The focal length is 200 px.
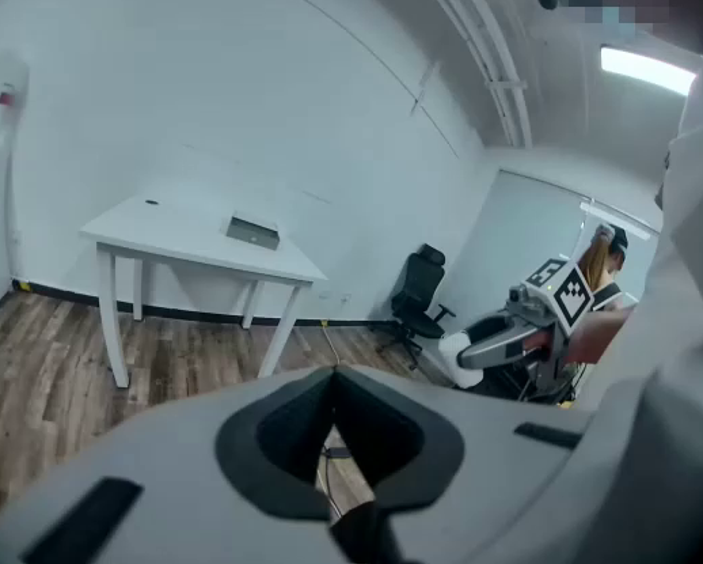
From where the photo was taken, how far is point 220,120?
69.8 cm

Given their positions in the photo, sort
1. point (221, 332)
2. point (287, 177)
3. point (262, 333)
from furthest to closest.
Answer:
1. point (262, 333)
2. point (221, 332)
3. point (287, 177)

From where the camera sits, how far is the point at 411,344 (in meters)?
2.266

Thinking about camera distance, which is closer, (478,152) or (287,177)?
(287,177)

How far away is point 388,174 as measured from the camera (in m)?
1.423

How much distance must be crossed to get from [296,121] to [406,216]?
3.922ft

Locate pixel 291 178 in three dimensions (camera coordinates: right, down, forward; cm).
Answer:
(-34.2, -59.6, 106.0)

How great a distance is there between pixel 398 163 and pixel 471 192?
135.3cm

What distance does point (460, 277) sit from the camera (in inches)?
88.46

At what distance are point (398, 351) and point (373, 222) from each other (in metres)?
1.364

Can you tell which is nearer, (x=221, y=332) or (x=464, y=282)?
(x=221, y=332)

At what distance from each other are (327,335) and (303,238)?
0.910 metres

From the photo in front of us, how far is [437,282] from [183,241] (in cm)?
217.0

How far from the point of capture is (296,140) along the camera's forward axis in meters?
0.958

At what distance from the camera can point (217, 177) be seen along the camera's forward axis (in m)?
0.835

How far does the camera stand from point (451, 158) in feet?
5.633

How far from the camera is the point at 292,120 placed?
0.886 m

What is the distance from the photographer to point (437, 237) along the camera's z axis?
2212 mm

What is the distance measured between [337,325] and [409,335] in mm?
884

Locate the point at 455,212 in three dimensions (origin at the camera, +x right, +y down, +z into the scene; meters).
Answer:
(1.211, -0.781, 2.183)

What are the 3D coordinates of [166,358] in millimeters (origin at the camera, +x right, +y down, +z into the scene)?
(-948, 419, 798)

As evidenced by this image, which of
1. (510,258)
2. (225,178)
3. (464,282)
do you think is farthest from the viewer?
(464,282)

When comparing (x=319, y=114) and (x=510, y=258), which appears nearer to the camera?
(x=319, y=114)
